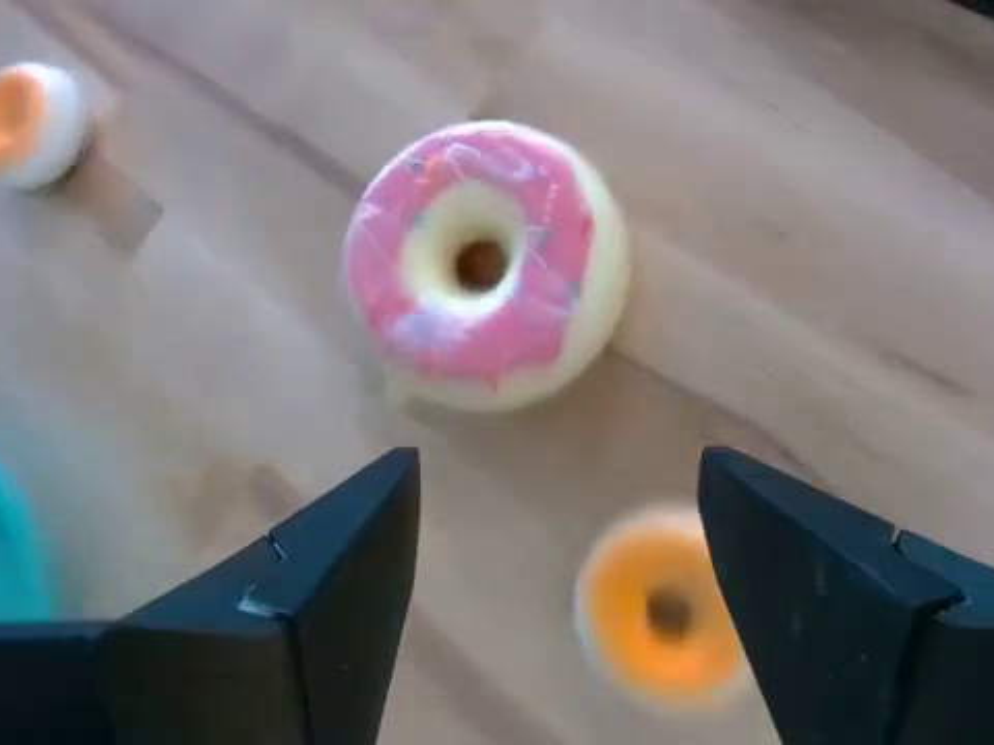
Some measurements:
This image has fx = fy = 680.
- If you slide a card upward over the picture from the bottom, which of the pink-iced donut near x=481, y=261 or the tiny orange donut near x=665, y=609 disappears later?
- the pink-iced donut
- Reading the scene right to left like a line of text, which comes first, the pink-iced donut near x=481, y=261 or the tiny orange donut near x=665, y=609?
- the tiny orange donut
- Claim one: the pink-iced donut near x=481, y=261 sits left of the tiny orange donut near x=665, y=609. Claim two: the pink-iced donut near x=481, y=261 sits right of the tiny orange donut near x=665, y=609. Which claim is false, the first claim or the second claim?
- the second claim
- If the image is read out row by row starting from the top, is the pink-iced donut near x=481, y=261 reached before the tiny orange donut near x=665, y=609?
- yes
